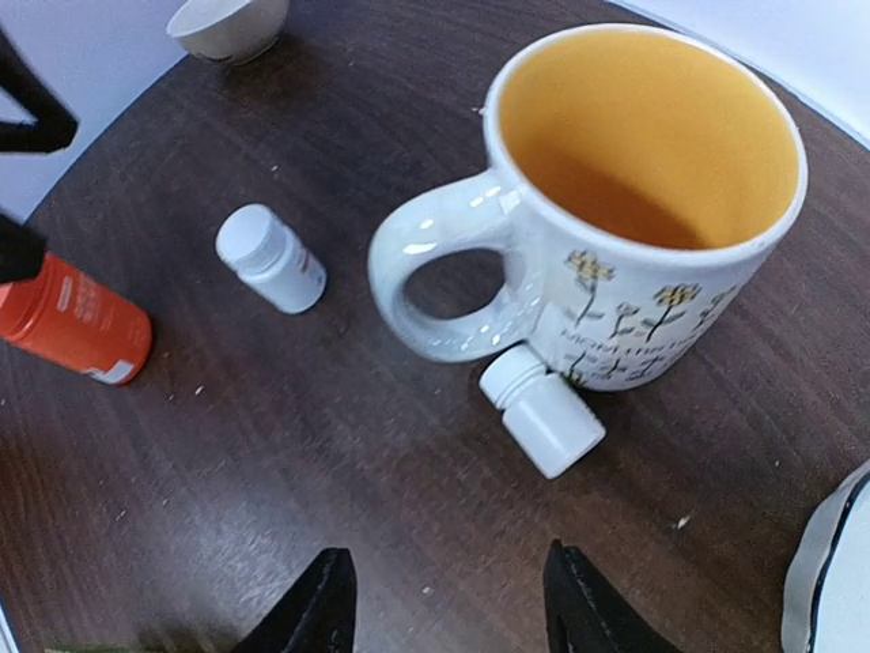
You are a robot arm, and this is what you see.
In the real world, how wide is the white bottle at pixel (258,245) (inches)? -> Best guess: 1.3 in.
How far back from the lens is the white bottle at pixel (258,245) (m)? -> I'd say 0.186 m.
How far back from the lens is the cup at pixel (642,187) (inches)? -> Depth: 6.3 in.
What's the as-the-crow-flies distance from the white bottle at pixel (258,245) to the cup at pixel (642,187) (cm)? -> I'd say 15.9 cm.
